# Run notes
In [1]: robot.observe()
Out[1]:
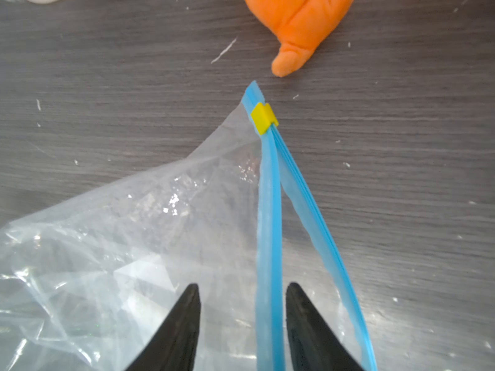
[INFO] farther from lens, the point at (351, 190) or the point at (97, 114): the point at (97, 114)
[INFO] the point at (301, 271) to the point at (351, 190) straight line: 60 millimeters
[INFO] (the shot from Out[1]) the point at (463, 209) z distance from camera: 123 millimeters
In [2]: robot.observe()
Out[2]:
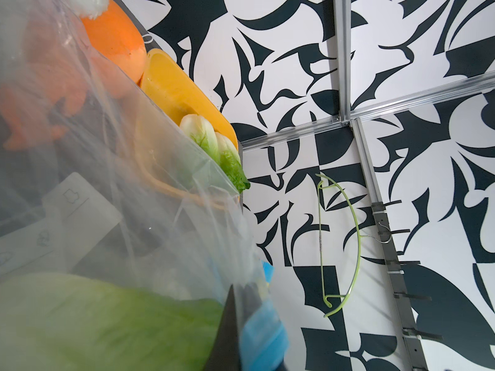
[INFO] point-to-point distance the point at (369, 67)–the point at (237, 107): 406 millimeters
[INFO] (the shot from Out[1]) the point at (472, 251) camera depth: 124 millimeters
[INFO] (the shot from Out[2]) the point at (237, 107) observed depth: 722 millimeters
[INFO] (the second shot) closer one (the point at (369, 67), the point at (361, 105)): the point at (369, 67)
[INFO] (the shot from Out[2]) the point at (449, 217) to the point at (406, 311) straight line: 268 millimeters
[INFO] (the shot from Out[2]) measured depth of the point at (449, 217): 591 millimeters
